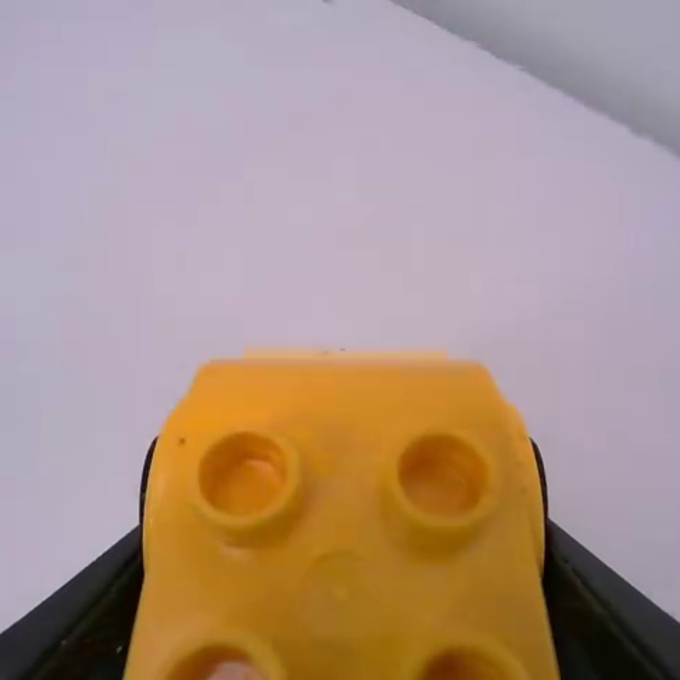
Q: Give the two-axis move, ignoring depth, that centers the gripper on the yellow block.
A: Right 0.0 centimeters, up 2.9 centimeters.
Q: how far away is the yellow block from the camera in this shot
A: 6.1 centimeters.
